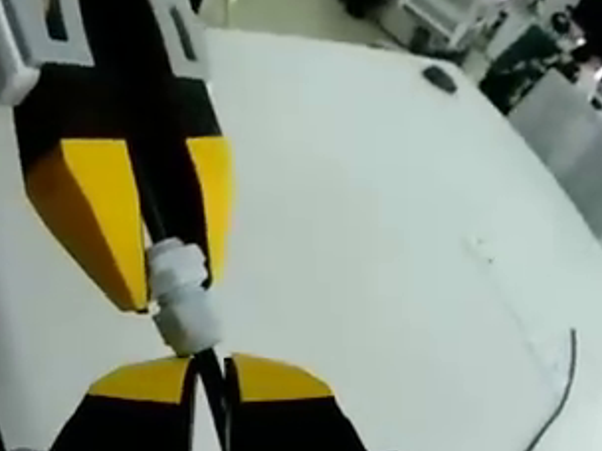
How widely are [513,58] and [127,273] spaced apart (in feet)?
9.088

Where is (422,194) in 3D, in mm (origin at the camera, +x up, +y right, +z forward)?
(39, 179, 595)

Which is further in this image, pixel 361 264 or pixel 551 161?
pixel 551 161

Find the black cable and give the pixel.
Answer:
[214, 404]

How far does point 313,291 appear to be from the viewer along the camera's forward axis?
15.61 inches

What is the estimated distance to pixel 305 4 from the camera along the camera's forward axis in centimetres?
299.2

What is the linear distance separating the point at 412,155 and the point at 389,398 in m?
0.403

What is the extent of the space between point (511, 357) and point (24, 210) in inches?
22.68

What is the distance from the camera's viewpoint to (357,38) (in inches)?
118.36

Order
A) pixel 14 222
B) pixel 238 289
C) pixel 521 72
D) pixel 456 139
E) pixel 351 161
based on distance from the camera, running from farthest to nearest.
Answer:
1. pixel 521 72
2. pixel 456 139
3. pixel 351 161
4. pixel 238 289
5. pixel 14 222

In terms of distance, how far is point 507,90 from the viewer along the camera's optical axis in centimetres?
225.4

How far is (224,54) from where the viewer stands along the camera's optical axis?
1.889ft

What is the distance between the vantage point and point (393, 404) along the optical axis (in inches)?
14.33

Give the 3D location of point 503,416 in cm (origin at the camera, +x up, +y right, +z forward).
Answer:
(-23.1, 25.3, 42.1)

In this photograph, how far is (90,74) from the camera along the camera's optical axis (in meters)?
0.093

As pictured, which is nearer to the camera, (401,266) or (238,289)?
(238,289)

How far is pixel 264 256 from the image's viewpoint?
0.393m

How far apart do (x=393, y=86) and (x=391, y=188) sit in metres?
0.328
